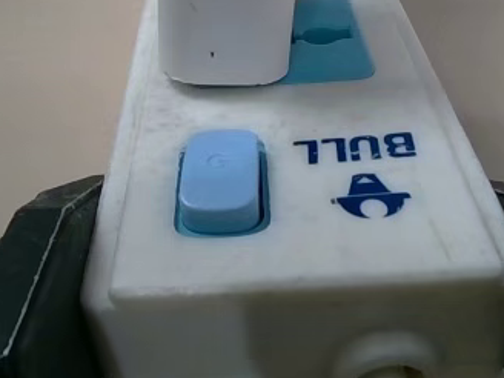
Prompt: From the camera's view, would pushing the pale blue switch on its right side make it slide toward the power strip?
Response: no

Prompt: True or false: from the camera, it is false that the power strip is left of the pale blue switch?
Response: true

